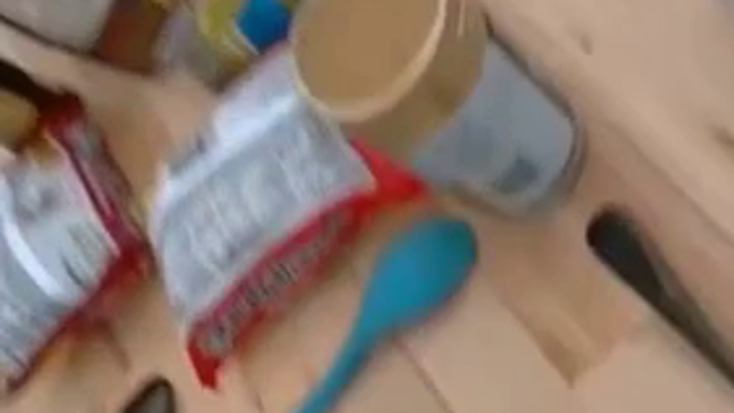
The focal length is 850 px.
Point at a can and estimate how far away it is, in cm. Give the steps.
Position in the image: (408, 71)
Opposite edges: (371, 148), (491, 39)
Size in the image = sqrt((491 - 371)^2 + (148 - 39)^2) = 162 px
Actual size: about 5.0 cm
Distance from the camera = focal length * actual size / size in the image = 850 * 5.0 / 162 = 26.2 cm
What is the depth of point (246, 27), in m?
0.40
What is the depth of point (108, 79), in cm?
51.3
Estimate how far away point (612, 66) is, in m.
0.34
